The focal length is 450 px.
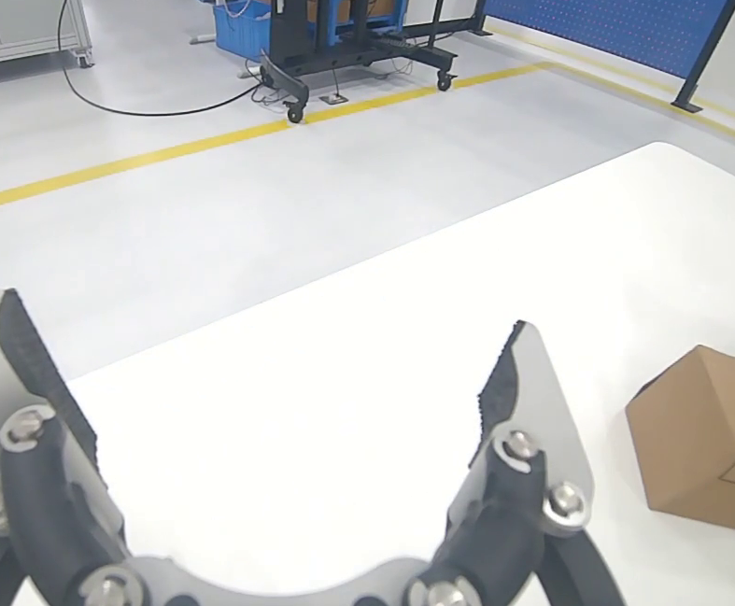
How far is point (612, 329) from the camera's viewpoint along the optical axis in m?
0.440

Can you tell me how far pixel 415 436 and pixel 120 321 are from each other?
3.396ft

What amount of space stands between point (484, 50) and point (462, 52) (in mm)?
182

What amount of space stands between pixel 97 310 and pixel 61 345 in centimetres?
13.8

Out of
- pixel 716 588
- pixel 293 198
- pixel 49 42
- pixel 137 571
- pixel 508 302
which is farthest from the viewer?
pixel 49 42

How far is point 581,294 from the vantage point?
0.468 metres

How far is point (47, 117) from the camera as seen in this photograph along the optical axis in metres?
1.834

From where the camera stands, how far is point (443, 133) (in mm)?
2177

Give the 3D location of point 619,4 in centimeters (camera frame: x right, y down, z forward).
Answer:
(149.0, -176.4, 281.9)

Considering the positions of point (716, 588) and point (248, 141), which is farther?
point (248, 141)

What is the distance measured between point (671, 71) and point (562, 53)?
0.839 m

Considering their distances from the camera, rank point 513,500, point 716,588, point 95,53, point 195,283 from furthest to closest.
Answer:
point 95,53 > point 195,283 > point 716,588 > point 513,500

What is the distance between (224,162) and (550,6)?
8.684 ft

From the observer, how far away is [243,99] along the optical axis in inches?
86.51

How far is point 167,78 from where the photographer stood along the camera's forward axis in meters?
2.305

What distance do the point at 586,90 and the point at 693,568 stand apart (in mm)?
3136

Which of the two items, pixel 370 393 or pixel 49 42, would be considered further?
pixel 49 42

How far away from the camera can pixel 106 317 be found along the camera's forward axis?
1.096m

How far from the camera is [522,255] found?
0.497 m

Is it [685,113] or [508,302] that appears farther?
[685,113]

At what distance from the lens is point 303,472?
0.285 m

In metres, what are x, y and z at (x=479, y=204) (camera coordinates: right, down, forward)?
(0.410, -0.368, 1.757)

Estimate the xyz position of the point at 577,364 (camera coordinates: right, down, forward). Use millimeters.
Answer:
(171, 51, 401)
